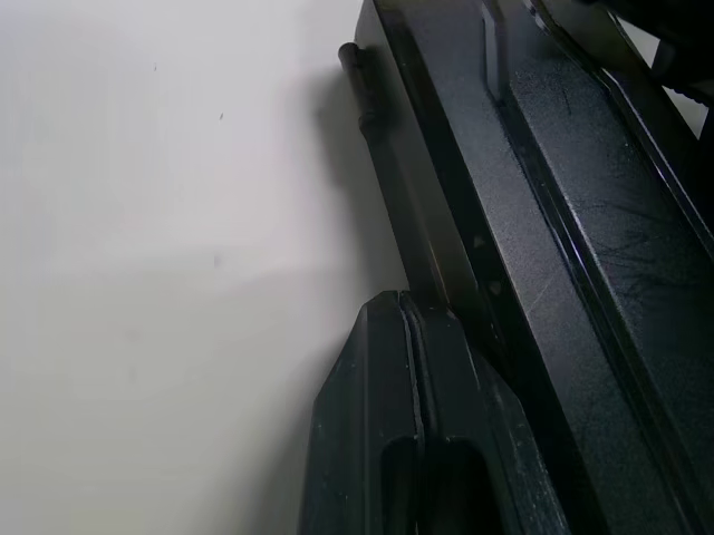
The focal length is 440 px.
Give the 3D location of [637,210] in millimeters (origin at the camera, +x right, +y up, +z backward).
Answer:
(55, 12, -85)

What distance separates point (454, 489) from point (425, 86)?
0.07 m

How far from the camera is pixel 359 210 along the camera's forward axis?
113 mm

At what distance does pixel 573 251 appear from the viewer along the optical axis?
3.07 inches

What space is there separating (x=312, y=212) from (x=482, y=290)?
0.05 metres

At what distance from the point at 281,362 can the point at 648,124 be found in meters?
0.10

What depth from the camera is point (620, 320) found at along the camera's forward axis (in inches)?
2.89

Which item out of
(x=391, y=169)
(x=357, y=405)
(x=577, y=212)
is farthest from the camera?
(x=391, y=169)

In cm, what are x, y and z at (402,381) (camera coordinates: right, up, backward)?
(0.6, -1.6, -6.3)

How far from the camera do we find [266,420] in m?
0.09

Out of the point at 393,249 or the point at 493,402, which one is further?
the point at 393,249

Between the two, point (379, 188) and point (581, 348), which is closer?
point (581, 348)

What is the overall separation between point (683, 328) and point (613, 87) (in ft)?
0.18

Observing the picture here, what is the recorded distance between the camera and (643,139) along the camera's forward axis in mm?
92

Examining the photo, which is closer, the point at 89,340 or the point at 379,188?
the point at 89,340

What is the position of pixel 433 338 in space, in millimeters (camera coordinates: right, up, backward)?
(12, -11, -70)

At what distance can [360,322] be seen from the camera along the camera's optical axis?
0.249ft

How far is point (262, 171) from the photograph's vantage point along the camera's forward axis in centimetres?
11.1

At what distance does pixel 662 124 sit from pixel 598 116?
0.056 feet

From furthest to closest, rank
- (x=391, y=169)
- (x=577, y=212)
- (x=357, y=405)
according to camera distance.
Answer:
(x=391, y=169)
(x=577, y=212)
(x=357, y=405)

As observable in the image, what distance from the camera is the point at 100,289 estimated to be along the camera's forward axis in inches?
3.64

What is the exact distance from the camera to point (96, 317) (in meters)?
0.09
